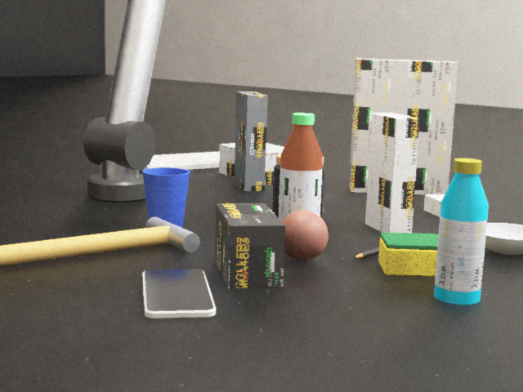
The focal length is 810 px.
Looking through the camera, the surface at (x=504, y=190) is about 1635 millimeters away.
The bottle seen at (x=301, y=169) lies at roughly 1113 millimeters from the camera.
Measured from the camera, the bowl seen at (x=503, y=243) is 1118 millimeters away.
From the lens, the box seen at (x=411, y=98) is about 1526 millimeters away.
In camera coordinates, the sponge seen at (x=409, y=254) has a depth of 1018 millimeters.
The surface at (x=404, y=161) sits 1209 millimeters from the camera.
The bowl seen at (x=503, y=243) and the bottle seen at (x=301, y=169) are 297 millimeters apart.
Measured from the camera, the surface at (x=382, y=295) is 946 millimeters away.
